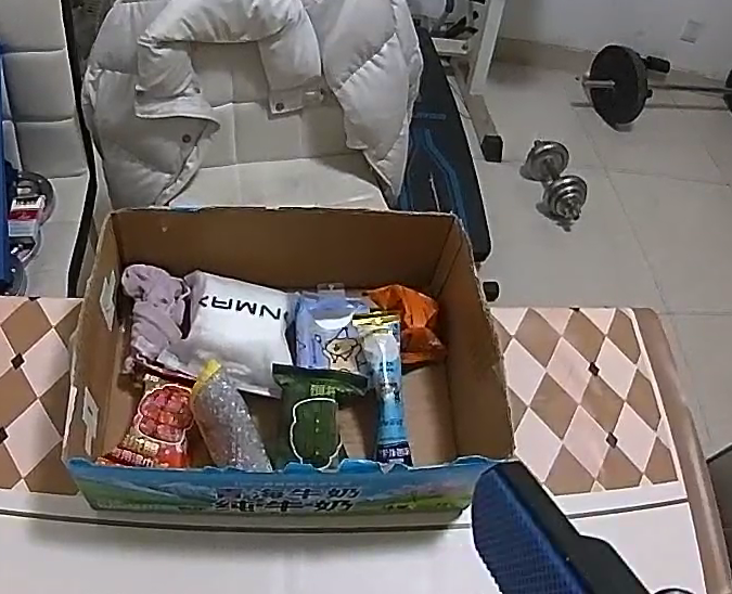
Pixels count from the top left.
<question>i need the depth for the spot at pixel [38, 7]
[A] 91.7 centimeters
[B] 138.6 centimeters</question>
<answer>A</answer>
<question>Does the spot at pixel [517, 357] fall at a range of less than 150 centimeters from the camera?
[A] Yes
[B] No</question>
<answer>A</answer>
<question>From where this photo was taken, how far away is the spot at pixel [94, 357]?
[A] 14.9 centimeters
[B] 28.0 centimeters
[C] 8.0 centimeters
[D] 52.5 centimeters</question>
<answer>D</answer>
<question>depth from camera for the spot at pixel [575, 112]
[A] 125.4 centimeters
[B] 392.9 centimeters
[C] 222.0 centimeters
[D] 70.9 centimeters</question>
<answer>C</answer>
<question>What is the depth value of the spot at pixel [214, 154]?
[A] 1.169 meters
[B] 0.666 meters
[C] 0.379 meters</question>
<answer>A</answer>
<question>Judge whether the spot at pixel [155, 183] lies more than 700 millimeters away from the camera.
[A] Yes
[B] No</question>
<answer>A</answer>
